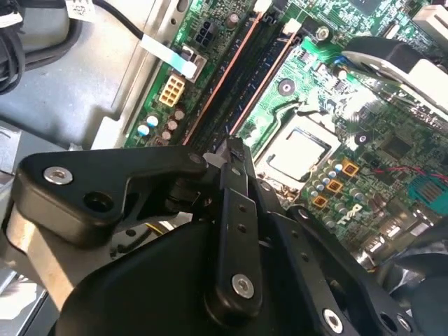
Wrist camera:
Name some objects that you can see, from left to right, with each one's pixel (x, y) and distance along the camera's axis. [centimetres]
- black cable: [10, 41], 16.1 cm
- black cable: [29, 66], 18.5 cm
- black cable: [75, 29], 18.0 cm
- green computer motherboard: [369, 159], 22.4 cm

